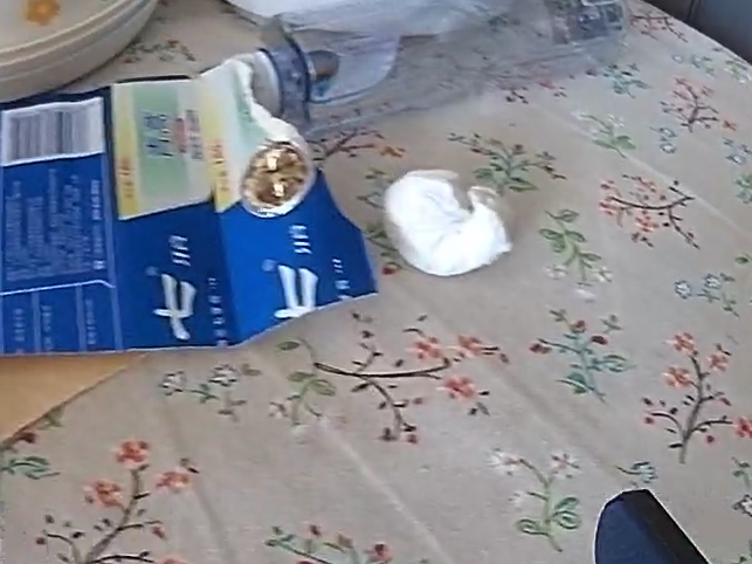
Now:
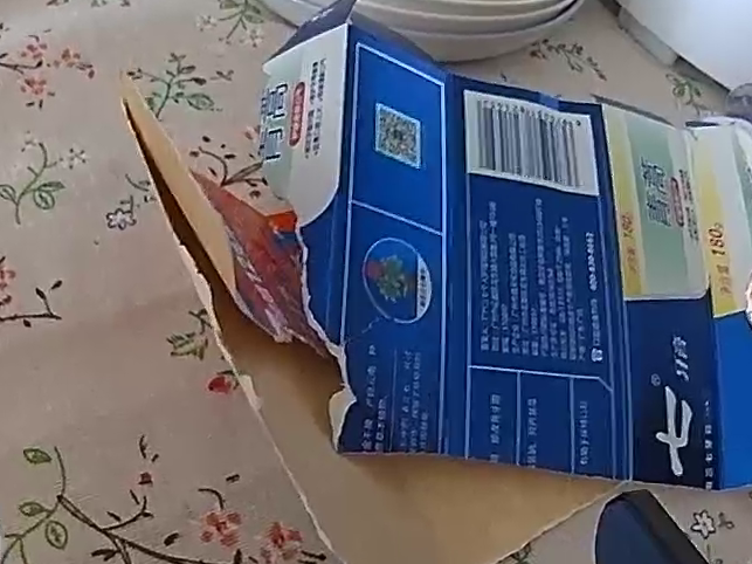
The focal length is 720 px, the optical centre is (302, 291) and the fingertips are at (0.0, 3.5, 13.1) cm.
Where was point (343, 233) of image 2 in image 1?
out of view
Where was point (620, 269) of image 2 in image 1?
[118, 199]
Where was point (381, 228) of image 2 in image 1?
out of view
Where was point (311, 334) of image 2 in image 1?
out of view
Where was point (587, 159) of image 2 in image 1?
[95, 129]
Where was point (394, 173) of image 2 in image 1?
out of view
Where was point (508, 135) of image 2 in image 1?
[31, 132]
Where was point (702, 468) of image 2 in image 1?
[211, 330]
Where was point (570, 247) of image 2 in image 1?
[78, 195]
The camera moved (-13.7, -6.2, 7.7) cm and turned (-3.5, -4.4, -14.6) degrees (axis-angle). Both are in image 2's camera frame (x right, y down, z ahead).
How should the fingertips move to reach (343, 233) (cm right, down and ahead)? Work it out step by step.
In image 1: out of view, so can't triangulate
Estimated depth ≈ 18.4 cm
Right of the camera = (x - centre x) × depth / focal length = (343 - 302) × 18.4 / 720 = 1.0 cm
Down from the camera = (y - centre y) × depth / focal length = (233 - 291) × 18.4 / 720 = -1.5 cm
From the fingertips = (right, down, depth) - fingertips = (1.0, -1.5, 18.4) - (0.0, 3.5, 13.1) = (1.0, -5.0, 5.3) cm
Between the fingers? no
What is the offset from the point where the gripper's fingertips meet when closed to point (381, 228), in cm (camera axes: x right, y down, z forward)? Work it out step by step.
In image 1: out of view, so can't triangulate
Estimated depth ≈ 19.0 cm
Right of the camera = (x - centre x) × depth / focal length = (381 - 302) × 19.0 / 720 = 2.1 cm
Down from the camera = (y - centre y) × depth / focal length = (228 - 291) × 19.0 / 720 = -1.7 cm
From the fingertips = (right, down, depth) - fingertips = (2.1, -1.7, 19.0) - (0.0, 3.5, 13.1) = (2.1, -5.2, 5.9) cm
Between the fingers? no
